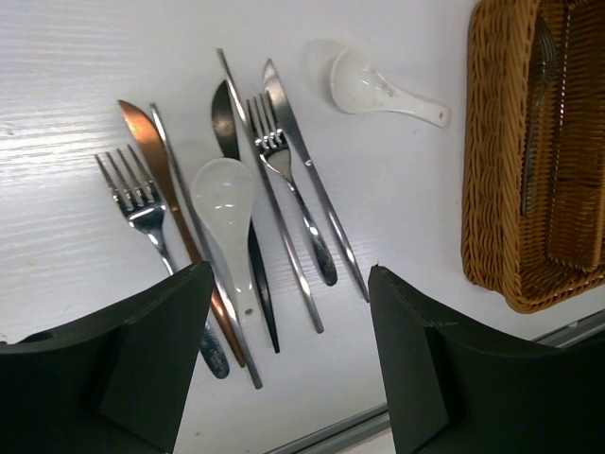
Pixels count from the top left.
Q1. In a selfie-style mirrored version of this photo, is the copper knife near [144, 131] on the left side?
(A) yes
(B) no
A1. B

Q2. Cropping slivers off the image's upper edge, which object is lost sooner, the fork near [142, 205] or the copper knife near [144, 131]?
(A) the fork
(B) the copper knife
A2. B

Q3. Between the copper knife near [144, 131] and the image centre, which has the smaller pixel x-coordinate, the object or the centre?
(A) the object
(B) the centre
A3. A

